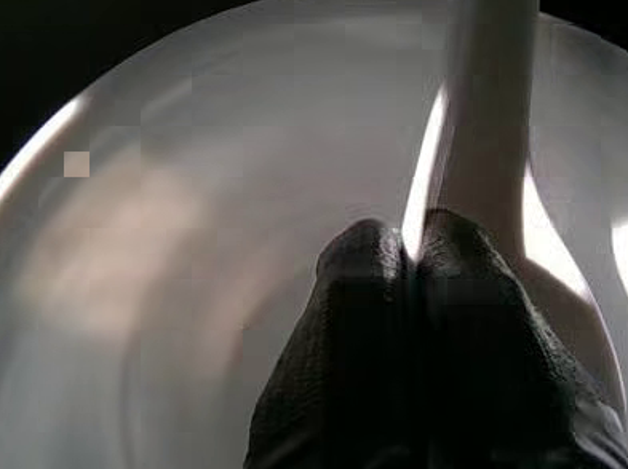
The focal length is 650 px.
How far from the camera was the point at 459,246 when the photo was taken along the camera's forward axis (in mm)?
81

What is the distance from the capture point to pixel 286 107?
0.133m

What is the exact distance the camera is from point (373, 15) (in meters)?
0.120

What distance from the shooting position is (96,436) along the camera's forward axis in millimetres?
127

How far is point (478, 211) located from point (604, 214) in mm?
24

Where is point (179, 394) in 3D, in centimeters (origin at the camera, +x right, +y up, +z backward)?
(-2.8, -3.3, -13.8)

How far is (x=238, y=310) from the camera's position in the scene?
0.142 meters

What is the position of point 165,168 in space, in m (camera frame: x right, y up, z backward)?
(-0.031, 0.014, -0.138)

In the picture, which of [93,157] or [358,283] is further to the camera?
[93,157]

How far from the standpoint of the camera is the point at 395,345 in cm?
6.5

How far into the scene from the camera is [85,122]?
0.441ft

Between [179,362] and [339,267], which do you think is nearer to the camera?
[339,267]

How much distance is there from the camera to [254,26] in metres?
0.129

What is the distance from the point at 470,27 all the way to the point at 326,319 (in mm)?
68

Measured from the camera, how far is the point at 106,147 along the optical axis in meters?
0.133

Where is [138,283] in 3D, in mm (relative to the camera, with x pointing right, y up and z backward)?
(-36, -10, -136)

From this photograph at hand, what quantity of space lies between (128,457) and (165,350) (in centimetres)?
2.2

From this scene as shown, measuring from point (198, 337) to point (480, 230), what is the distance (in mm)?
73

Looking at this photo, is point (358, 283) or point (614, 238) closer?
point (358, 283)
